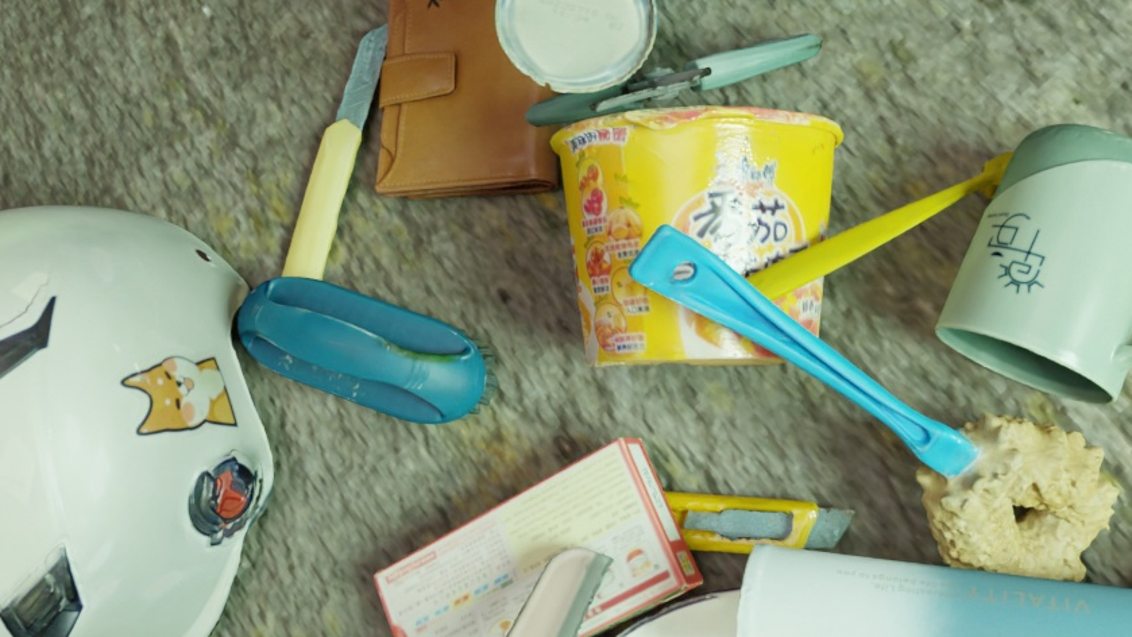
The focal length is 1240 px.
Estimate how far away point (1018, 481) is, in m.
0.491
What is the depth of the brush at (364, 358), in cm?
64.4
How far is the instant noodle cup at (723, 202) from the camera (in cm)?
58.3
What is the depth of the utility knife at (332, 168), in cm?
70.7
